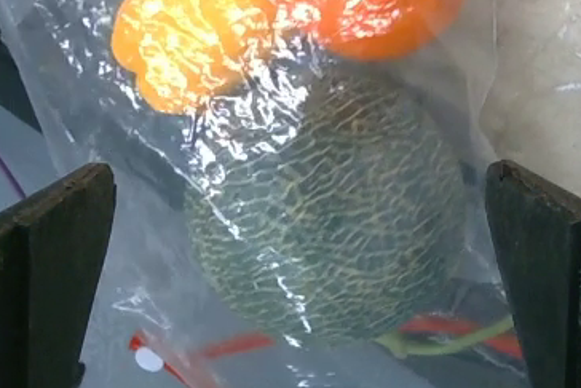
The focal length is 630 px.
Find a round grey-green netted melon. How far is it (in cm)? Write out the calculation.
Pixel: (326, 217)
Opposite edges: (300, 104), (358, 338)
Apparent size = sqrt((358 - 300)**2 + (338 - 104)**2) = 241 px
Actual size ~ 9.1 cm
Distance from the camera = focal length * actual size / apparent size = 630 * 9.1 / 241 = 23.8 cm
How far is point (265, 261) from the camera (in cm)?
22.6
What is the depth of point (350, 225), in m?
0.220
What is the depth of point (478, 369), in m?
0.344
